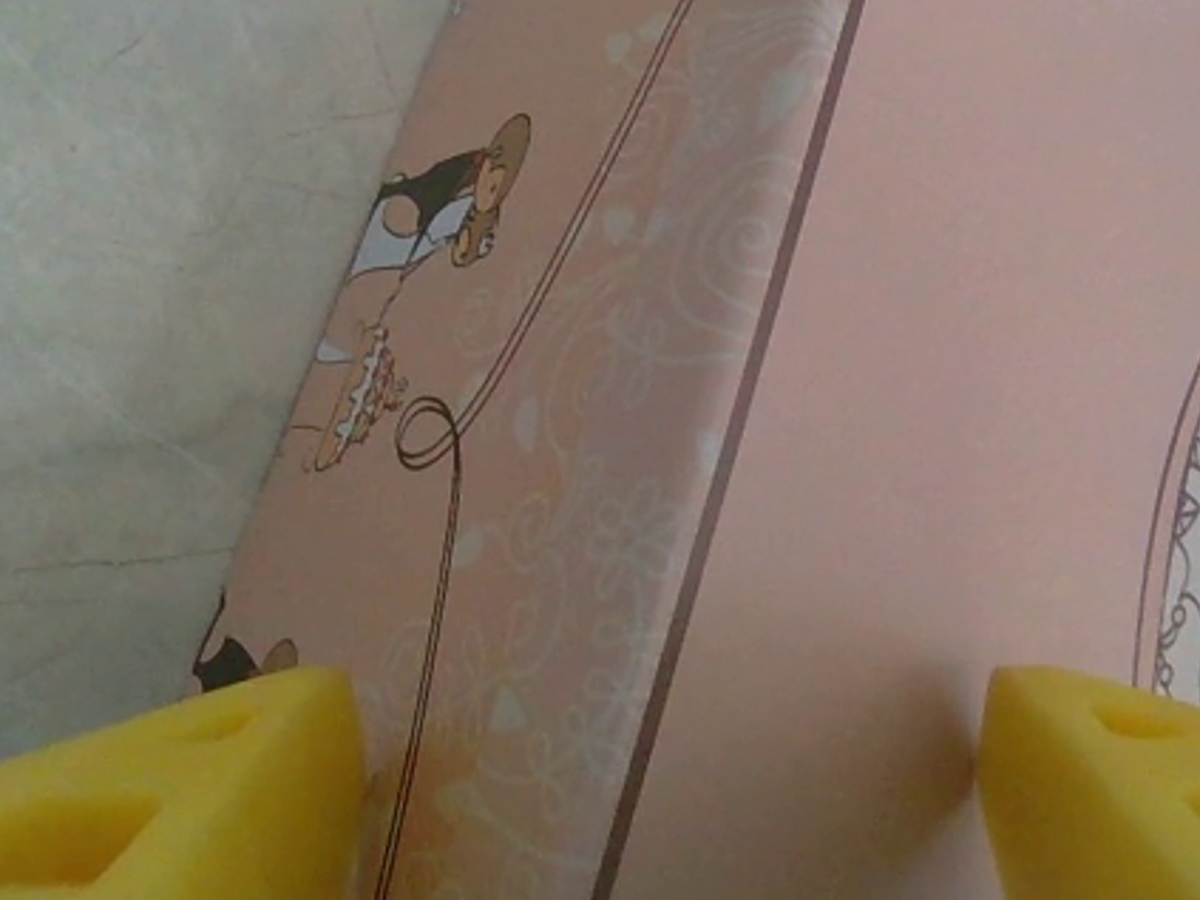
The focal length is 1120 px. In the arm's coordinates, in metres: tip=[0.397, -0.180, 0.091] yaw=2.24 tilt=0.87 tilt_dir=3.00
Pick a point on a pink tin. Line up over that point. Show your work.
Pink tin: at (1019, 330)
Going straight down, the gripper lands at: (671, 726)
Error right in the image: about 0.026 m
Error up in the image: about 0.033 m
Image right, in the arm's axes = (cos(yaw), sin(yaw)) = (cos(2.24), sin(2.24)) = (-0.620, 0.784)
Image up, in the arm's axes = (-sin(yaw), cos(yaw)) = (-0.784, -0.620)
Move = error right * image right + error up * image up = 0.026 * (-0.620, 0.784) + 0.033 * (-0.784, -0.620) = (-0.042, 0.000) m
Goal = tip + move = (0.397, -0.180) + (-0.042, 0.000) = (0.355, -0.180) m
Distance to move = sqrt((-0.042)^2 + 0.000^2) = 0.042 m
Lined up to begin with (within 0.02 m)? 0.042 >= 0.02, so no
